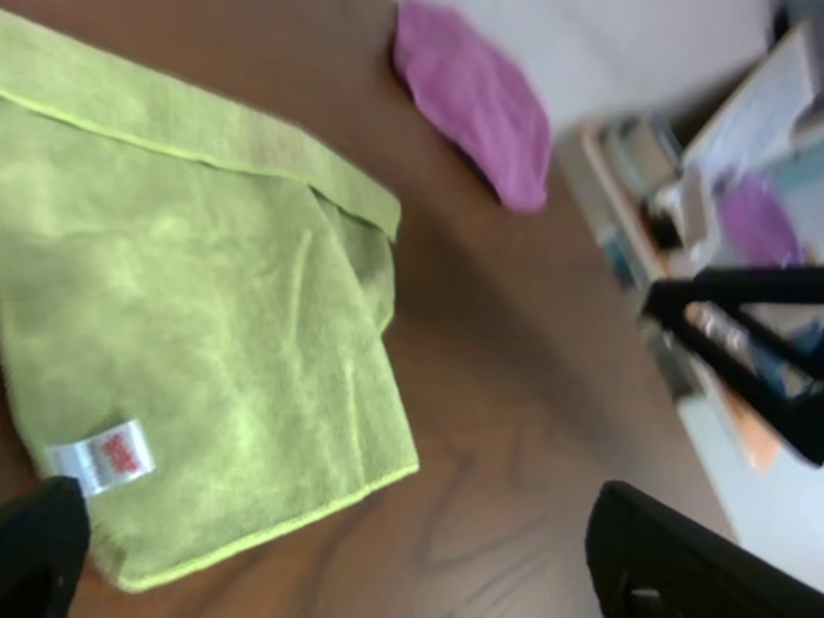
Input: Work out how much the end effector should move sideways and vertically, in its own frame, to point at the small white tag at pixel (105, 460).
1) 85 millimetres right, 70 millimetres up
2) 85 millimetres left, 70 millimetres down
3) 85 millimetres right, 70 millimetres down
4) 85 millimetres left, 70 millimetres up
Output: 2
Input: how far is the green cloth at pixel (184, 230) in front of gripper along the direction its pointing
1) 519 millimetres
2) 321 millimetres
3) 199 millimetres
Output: 3
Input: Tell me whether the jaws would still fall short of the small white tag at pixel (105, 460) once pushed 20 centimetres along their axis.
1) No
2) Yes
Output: 1
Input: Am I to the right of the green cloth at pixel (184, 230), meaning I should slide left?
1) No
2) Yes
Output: 2
